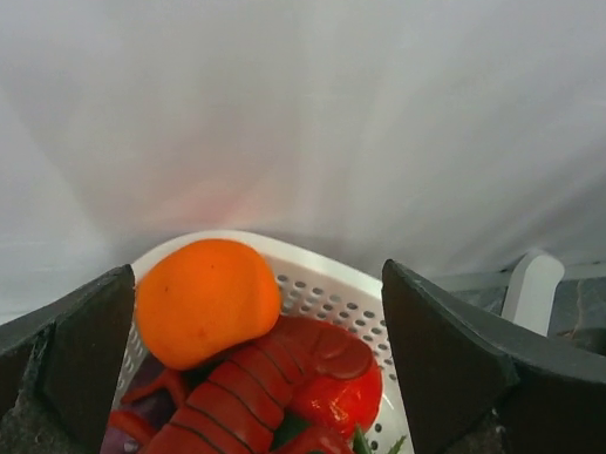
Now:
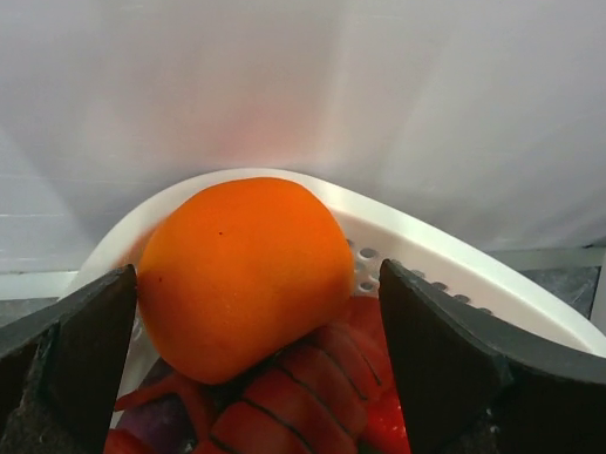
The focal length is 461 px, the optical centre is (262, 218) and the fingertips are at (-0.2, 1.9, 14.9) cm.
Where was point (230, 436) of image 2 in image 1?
[200, 403]
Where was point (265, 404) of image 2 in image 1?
[222, 383]
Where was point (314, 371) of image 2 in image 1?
[255, 363]
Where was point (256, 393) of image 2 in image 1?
[216, 377]
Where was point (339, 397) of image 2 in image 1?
[272, 380]
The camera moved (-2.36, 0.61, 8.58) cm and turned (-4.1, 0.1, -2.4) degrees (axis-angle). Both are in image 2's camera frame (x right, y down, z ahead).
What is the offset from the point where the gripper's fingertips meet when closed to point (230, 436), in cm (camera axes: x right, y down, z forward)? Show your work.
In image 1: (200, 403)
Lens distortion: small
With the camera's turn undone = (200, 403) rotated by (4.1, -0.1, 2.4) degrees = (194, 363)
Disparity in y = 363 - 436 = -73 px
Pixels from centre = 363 - 218 = 145 px
Depth = (focal length × move down - pixels from centre × move ahead) / disparity = (461 × 0.61 - 145 × 8.58) / (-73) = (281.21 - 1244.1) / (-73) = -962.89 / (-73) = 13.2 cm
Right of the camera = (x - centre x) × depth / focal length = (230 - 262) × 13.2 / 461 = -0.9 cm
Down from the camera = (y - centre y) × depth / focal length = (436 - 218) × 13.2 / 461 = 6.2 cm
From the fingertips = (right, down, depth) - fingertips = (-0.9, 6.2, 13.2) - (-0.2, 1.9, 14.9) = (-0.7, 4.3, -1.7) cm
Between the fingers? maybe
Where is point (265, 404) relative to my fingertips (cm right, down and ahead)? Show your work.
In image 1: (222, 383)
Lens distortion: small
With the camera's turn undone = (222, 383) rotated by (4.1, -0.1, 2.4) degrees = (216, 345)
Disparity in y = 345 - 404 = -59 px
Pixels from centre = 345 - 218 = 127 px
Depth = (focal length × move down - pixels from centre × move ahead) / disparity = (461 × 0.61 - 127 × 8.58) / (-59) = (281.21 - 1089.66) / (-59) = -808.45 / (-59) = 13.7 cm
Right of the camera = (x - centre x) × depth / focal length = (265 - 262) × 13.7 / 461 = 0.1 cm
Down from the camera = (y - centre y) × depth / focal length = (404 - 218) × 13.7 / 461 = 5.5 cm
From the fingertips = (right, down, depth) - fingertips = (0.1, 5.5, 13.7) - (-0.2, 1.9, 14.9) = (0.3, 3.6, -1.2) cm
Between the fingers? maybe
